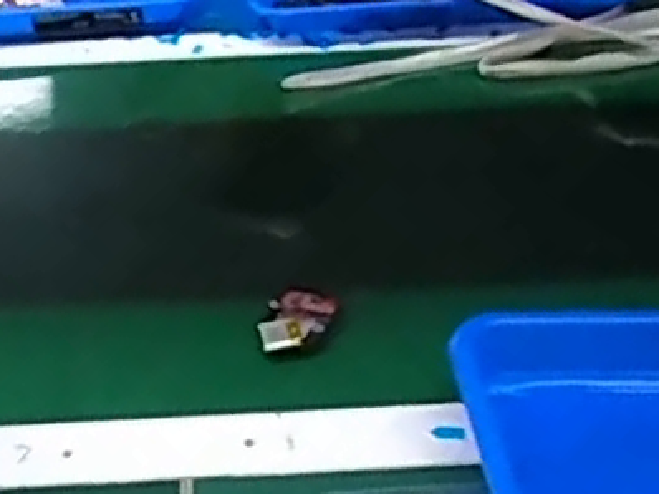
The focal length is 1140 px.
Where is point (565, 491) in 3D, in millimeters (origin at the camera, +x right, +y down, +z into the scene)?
(98, 101, 499)

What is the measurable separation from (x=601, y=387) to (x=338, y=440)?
0.416 feet

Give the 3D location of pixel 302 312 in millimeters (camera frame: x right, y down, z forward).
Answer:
(-15, 35, 624)

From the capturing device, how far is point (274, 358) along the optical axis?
60.7cm

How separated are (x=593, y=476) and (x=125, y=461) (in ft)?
0.710

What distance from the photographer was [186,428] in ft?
1.868

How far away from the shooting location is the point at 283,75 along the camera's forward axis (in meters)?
0.832

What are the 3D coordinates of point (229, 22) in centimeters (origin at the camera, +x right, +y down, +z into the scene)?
(-7.6, -17.0, 84.6)

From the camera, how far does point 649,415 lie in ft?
1.765

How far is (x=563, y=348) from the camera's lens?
56.1cm

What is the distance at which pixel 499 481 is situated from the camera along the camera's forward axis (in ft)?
1.629

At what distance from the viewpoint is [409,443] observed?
1.865 ft

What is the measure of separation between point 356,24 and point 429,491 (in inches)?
15.65

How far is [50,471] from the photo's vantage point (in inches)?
21.74

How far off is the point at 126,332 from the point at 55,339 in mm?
38

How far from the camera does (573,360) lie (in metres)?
0.559

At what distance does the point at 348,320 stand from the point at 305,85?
234 millimetres

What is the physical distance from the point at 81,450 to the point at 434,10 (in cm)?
42.0
